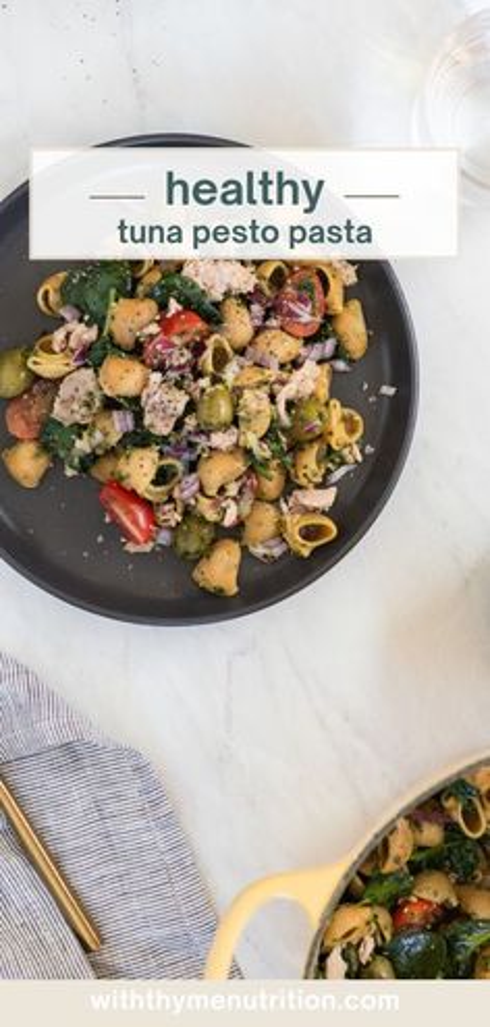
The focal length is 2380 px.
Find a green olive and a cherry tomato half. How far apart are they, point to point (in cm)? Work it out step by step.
Green olive: pixel (418, 955), depth ≈ 111.5 cm
Cherry tomato half: pixel (302, 303), depth ≈ 113.1 cm
Gap across the image ≈ 31.2 cm
Depth gap = 113.1 - 111.5 = 1.6 cm
Straight-line distance = √(gap across the image² + depth gap²) = √(31.2² + 1.6²) = 31.2 cm
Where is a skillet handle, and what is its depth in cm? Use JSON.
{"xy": [264, 893], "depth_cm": 104.6}
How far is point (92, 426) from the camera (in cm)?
113.3
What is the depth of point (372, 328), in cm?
115.7
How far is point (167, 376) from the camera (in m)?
1.123
